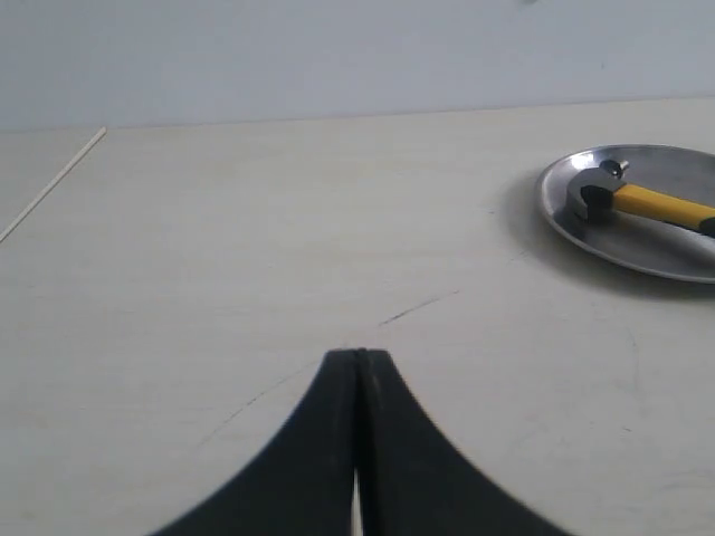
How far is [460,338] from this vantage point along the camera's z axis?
35.7 cm

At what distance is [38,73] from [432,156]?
0.500 m

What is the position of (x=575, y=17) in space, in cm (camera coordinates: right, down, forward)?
(24.4, -25.1, 61.6)

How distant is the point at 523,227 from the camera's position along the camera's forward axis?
45.0cm

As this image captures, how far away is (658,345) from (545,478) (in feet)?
0.399

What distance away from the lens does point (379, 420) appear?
8.7 cm

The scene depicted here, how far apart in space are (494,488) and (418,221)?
16.08 inches

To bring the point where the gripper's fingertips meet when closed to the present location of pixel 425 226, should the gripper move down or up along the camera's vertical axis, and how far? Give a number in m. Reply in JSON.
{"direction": "up", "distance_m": 0.046}

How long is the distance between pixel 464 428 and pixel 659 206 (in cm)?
23.9

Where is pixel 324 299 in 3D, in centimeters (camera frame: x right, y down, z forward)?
(-2.3, 4.1, 40.1)

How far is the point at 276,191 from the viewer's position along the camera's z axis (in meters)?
0.540

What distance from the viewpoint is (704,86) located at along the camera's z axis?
655 mm

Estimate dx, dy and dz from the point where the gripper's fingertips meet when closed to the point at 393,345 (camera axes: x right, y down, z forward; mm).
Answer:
(23, 35, 238)

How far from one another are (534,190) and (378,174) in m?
0.149

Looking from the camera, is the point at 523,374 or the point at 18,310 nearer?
the point at 523,374

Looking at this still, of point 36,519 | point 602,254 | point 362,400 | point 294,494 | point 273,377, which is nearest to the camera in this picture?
point 294,494

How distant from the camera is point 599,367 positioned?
0.328 m

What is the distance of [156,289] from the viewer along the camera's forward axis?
431mm

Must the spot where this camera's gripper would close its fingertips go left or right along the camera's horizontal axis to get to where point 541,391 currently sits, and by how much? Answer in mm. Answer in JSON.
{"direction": "right", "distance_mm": 105}

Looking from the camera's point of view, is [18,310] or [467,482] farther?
[18,310]

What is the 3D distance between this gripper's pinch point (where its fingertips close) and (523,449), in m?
0.206

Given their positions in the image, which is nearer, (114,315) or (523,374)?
(523,374)

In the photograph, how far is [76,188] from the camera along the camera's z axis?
23.23 inches

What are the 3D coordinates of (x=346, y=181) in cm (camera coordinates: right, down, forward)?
(-0.8, -6.1, 54.2)

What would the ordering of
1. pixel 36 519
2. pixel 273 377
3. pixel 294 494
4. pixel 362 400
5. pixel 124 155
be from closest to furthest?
pixel 294 494 < pixel 362 400 < pixel 36 519 < pixel 273 377 < pixel 124 155

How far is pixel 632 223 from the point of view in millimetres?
444

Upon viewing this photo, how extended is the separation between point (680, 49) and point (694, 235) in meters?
0.317
